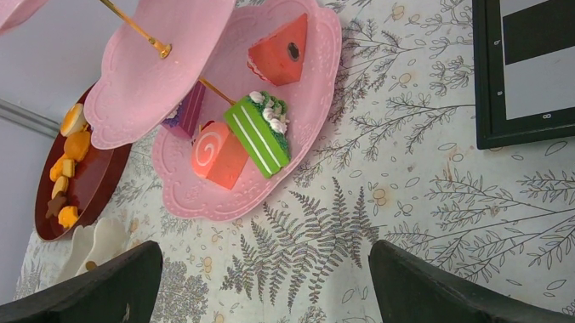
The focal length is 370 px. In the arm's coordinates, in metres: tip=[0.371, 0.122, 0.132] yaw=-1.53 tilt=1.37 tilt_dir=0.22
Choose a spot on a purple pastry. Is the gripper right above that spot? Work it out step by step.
Purple pastry: at (179, 123)
Where the gripper would land: (393, 294)
Error right in the picture ≈ -0.206 m
Error up in the picture ≈ 0.213 m
Picture right, in the arm's axes = (cos(yaw), sin(yaw)) = (cos(-1.53), sin(-1.53)) = (0.041, -0.999)
Picture up, in the arm's axes = (-sin(yaw), cos(yaw)) = (0.999, 0.041)
Move = error right × picture right + error up × picture up = -0.206 × (0.041, -0.999) + 0.213 × (0.999, 0.041) = (0.204, 0.215) m
New position = tip + move = (0.371, 0.122) + (0.204, 0.215) = (0.575, 0.337) m
Distance to move = √(0.204² + 0.215²) = 0.296 m
Lined up (within 0.02 m)? 0.296 ≥ 0.02, so no
